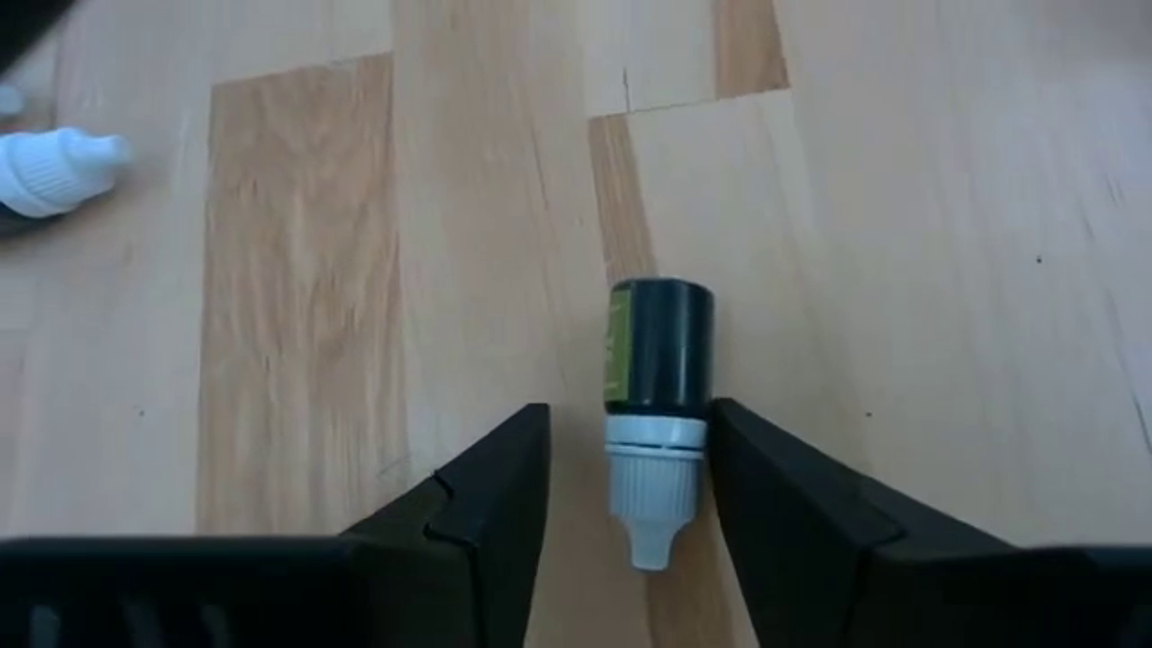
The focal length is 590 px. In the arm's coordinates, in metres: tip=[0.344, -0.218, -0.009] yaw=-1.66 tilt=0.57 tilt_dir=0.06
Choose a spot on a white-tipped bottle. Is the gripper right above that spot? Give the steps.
White-tipped bottle: at (62, 164)
Where the gripper would land: (633, 431)
Offset right in the picture ~ -0.120 m
Offset up in the picture ~ 0.057 m
Picture right, in the arm's axes = (cos(yaw), sin(yaw)) = (cos(-1.66), sin(-1.66)) = (-0.089, -0.996)
Picture up, in the arm's axes = (-sin(yaw), cos(yaw)) = (0.996, -0.089)
Move = offset right * picture right + offset up * picture up = -0.120 * (-0.089, -0.996) + 0.057 * (0.996, -0.089) = (0.067, 0.114) m
New position = tip + move = (0.344, -0.218) + (0.067, 0.114) = (0.411, -0.104) m
Length of the move = sqrt(0.067**2 + 0.114**2) = 0.132 m
Lined up (within 0.02 m)? 0.132 >= 0.02, so no
